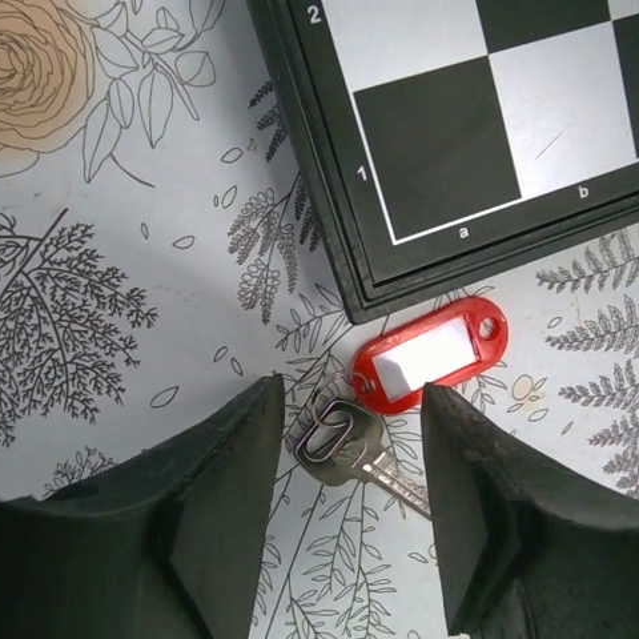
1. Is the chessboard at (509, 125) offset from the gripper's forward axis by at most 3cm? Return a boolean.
false
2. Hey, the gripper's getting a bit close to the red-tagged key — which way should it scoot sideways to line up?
right
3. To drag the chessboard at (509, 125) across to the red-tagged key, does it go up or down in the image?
down
